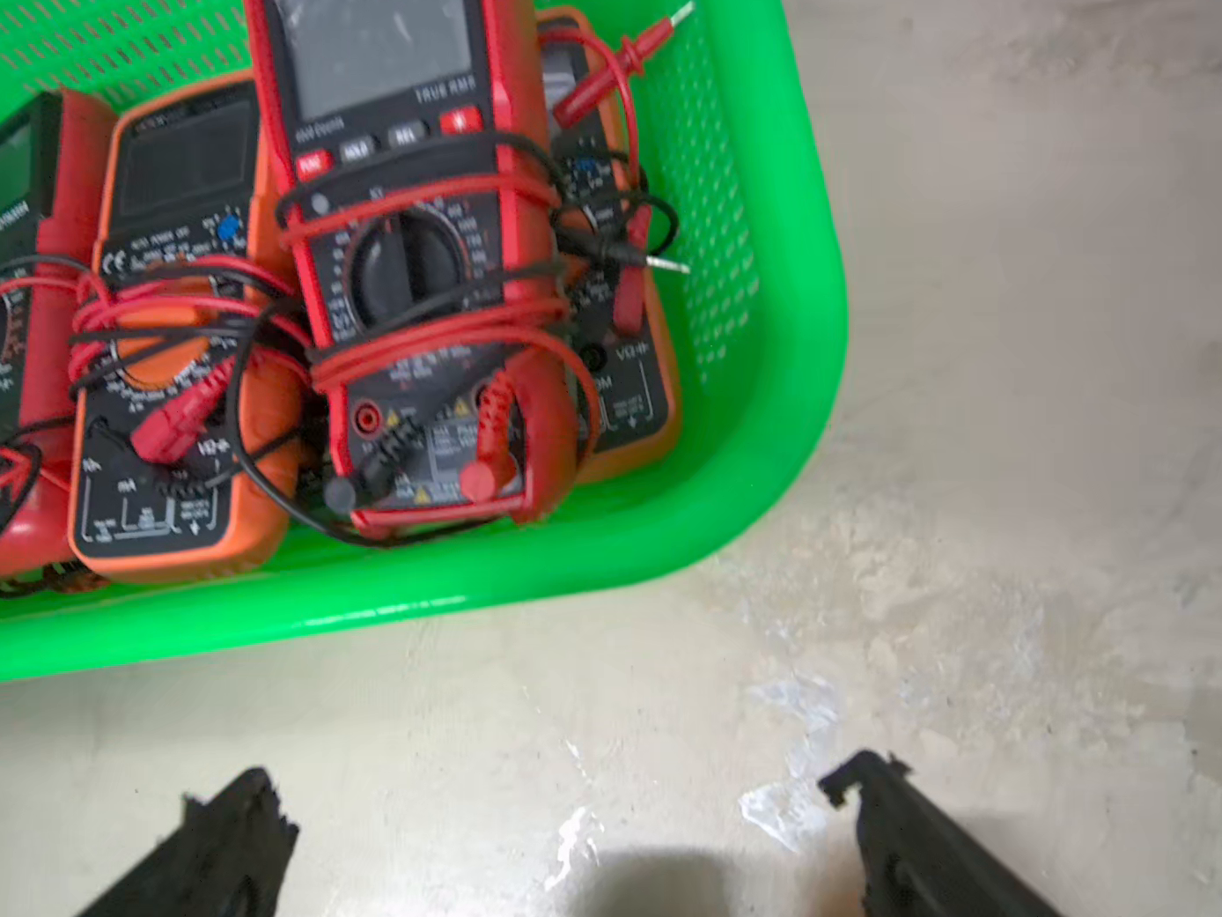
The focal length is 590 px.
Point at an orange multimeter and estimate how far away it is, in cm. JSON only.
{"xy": [625, 347], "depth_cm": 22.3}
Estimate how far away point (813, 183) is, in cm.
15.4
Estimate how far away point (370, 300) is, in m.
0.176
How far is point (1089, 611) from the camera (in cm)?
20.9
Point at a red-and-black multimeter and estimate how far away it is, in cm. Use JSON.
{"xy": [396, 57], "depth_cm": 16.5}
